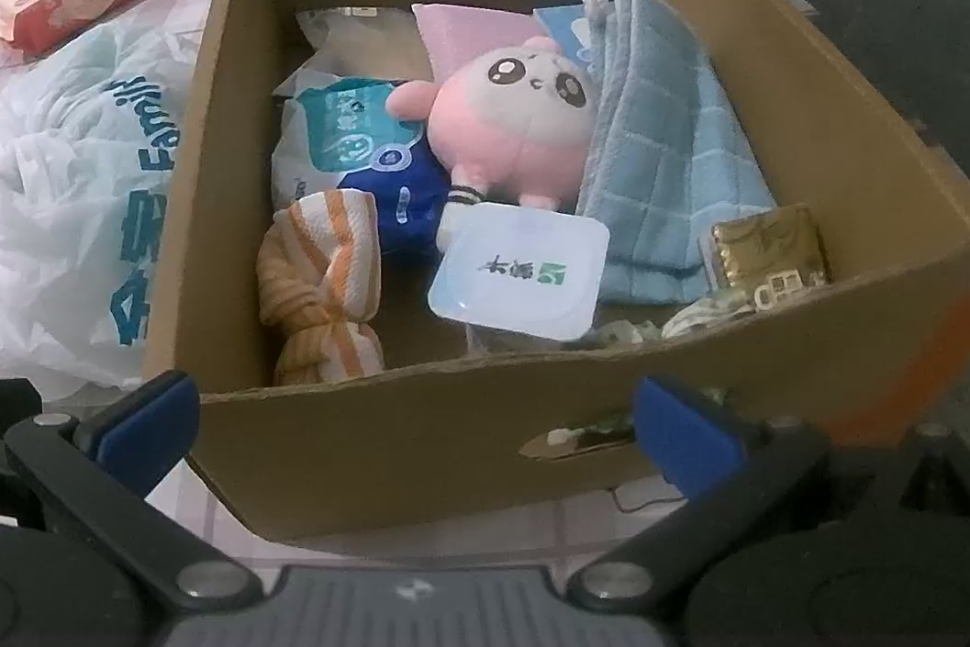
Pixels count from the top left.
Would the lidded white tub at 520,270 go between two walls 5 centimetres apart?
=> No
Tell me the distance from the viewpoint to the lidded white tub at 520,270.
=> Around 0.267 metres.
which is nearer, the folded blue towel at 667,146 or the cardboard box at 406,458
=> I'd say the cardboard box.
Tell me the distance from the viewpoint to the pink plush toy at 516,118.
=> It's about 0.325 metres away.
